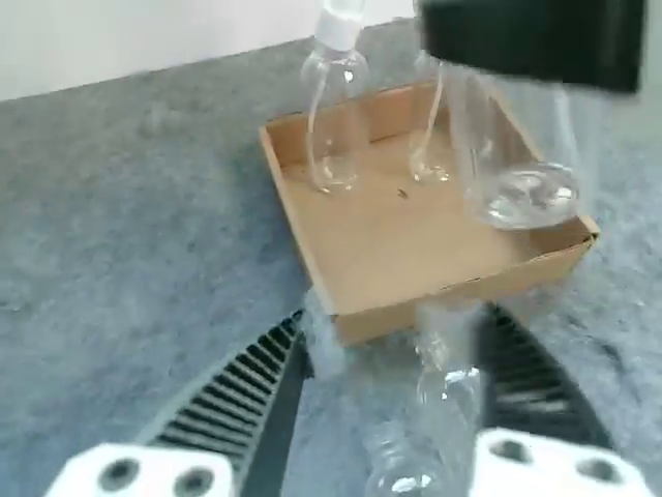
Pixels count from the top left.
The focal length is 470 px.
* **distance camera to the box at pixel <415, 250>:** 30 cm.
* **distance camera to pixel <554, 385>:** 9 cm.
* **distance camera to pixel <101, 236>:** 31 cm.
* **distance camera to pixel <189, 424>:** 9 cm.
